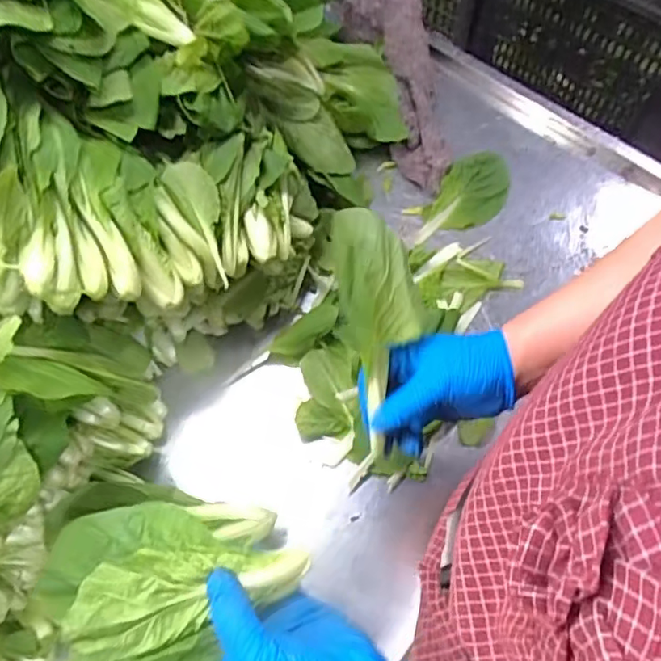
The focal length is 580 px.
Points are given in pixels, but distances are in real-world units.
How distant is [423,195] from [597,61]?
0.725 meters

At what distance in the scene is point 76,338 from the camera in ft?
1.588

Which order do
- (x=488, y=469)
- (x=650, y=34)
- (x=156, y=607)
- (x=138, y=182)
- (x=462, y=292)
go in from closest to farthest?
(x=488, y=469) < (x=156, y=607) < (x=138, y=182) < (x=462, y=292) < (x=650, y=34)

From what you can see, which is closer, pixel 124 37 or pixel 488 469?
pixel 488 469

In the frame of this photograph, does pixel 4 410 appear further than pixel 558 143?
No

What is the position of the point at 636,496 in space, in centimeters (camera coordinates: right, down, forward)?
(10.4, 5.7, 19.8)

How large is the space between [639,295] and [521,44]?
1.179 meters

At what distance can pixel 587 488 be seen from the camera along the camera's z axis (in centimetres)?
22.7

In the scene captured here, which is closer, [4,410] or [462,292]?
[4,410]

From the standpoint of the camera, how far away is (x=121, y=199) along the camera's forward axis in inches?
17.21

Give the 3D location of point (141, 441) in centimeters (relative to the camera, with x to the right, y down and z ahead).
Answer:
(-17.1, 10.1, 52.6)

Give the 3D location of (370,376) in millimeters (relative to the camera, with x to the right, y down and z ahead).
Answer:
(30, 34, 430)

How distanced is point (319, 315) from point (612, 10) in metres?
0.899

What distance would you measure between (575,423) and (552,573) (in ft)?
0.212

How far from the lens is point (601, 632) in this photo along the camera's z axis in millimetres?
191

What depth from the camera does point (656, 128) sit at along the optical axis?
1.209 metres

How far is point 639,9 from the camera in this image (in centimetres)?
102.2

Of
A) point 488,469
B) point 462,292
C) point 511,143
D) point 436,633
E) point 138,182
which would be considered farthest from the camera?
point 511,143

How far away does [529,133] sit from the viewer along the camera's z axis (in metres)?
0.739

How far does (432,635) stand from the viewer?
401 mm

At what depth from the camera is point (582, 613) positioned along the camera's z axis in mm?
202

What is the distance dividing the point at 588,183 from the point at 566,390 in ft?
1.760

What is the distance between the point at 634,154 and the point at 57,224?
650 millimetres
